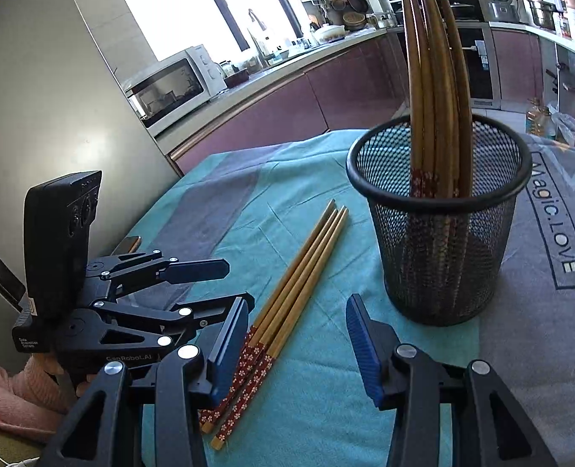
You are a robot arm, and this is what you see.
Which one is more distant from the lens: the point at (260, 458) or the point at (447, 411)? point at (260, 458)
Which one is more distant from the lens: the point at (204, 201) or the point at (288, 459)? point at (204, 201)
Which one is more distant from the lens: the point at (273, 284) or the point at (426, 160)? point at (273, 284)
